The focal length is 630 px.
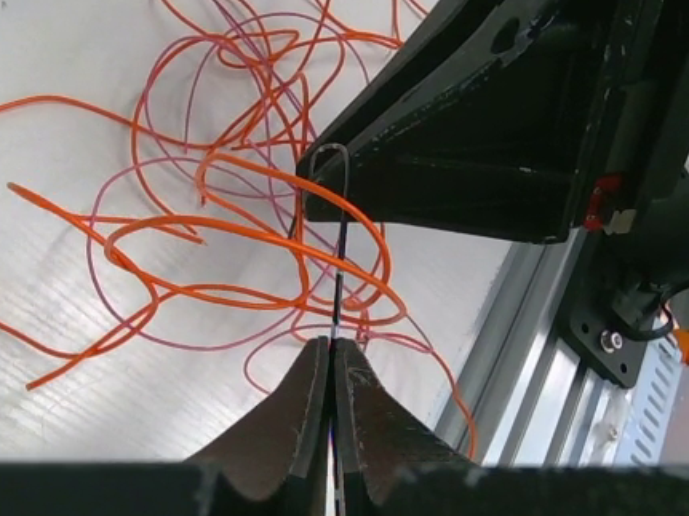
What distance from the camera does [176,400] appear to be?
24.1 centimetres

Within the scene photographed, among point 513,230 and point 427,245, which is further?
point 427,245

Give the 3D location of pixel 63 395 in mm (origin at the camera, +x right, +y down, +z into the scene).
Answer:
(-103, 50, 221)

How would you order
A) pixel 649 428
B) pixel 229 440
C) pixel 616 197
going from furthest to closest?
pixel 649 428
pixel 616 197
pixel 229 440

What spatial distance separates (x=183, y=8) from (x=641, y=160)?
0.21 meters

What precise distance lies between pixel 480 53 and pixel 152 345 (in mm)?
161

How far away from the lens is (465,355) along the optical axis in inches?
12.86

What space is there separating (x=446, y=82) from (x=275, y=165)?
136 millimetres

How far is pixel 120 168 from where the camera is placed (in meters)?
0.25

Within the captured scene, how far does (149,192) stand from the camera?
25.7 centimetres

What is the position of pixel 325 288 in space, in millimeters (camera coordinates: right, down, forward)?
(-11, 15, 291)

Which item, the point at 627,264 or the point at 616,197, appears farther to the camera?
the point at 627,264

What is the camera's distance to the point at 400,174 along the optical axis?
184mm

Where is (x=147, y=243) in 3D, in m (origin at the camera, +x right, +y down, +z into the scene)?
(-0.081, -0.005, 0.251)

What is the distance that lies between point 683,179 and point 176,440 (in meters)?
0.32

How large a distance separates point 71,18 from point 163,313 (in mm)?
130

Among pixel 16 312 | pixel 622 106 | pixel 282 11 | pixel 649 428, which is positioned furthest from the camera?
pixel 649 428

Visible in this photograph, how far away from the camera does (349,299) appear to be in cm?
29.2

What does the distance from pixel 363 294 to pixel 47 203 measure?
0.467ft

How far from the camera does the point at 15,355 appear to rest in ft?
0.71

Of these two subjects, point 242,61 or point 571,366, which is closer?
point 242,61

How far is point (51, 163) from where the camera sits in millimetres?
240

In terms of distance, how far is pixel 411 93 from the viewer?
17.8 centimetres
